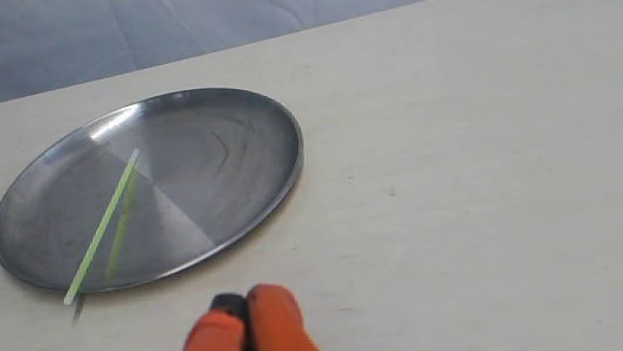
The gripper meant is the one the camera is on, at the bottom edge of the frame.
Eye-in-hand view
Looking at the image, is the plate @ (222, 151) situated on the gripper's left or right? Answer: left
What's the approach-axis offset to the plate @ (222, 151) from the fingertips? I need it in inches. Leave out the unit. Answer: 14.6
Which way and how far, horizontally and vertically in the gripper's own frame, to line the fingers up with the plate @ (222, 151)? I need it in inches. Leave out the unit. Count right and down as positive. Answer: -0.6, 3.1
